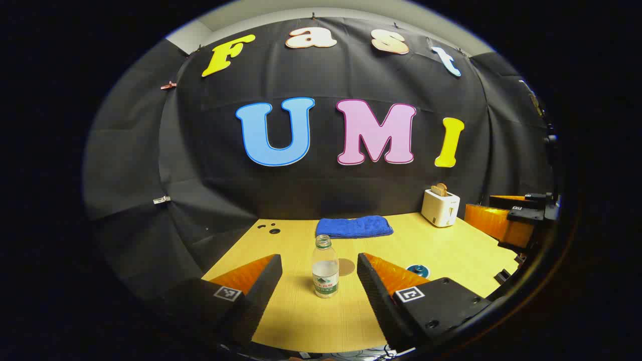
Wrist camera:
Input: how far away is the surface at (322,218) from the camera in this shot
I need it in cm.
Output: 75.8
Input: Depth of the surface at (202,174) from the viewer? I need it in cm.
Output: 63.3
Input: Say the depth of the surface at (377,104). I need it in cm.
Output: 55.5
